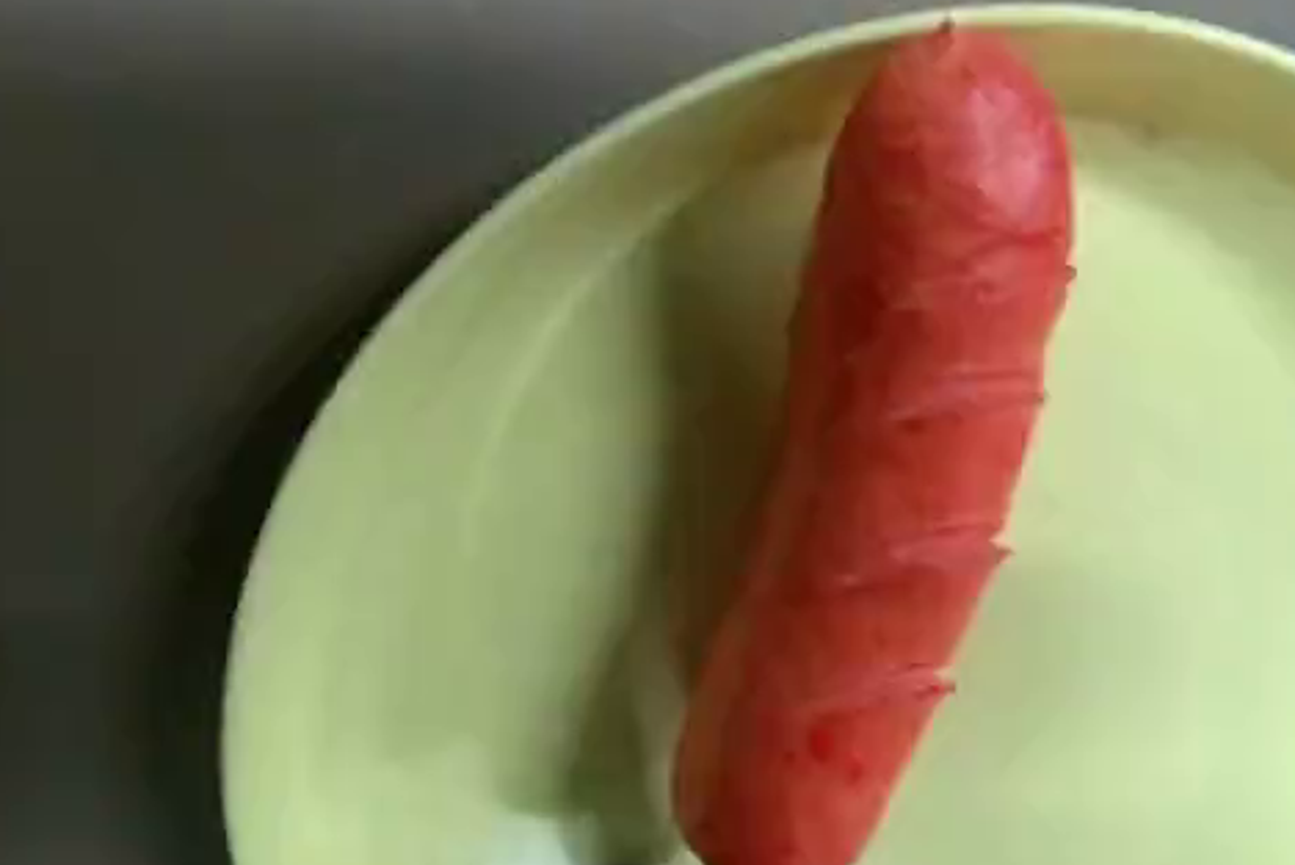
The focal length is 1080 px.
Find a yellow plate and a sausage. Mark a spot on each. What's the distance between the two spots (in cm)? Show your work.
Yellow plate: pixel (1238, 794), depth ≈ 16.5 cm
Sausage: pixel (937, 263), depth ≈ 9.5 cm
Gap in the image plane ≈ 8.4 cm
Depth gap = 16.5 - 9.5 = 7.0 cm
Total distance = sqrt(gap in the image plane^2 + depth gap^2) = sqrt(8.4^2 + 7.0^2) = 10.9 cm
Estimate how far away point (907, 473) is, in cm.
10.3
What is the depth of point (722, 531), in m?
0.133
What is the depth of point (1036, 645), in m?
0.151
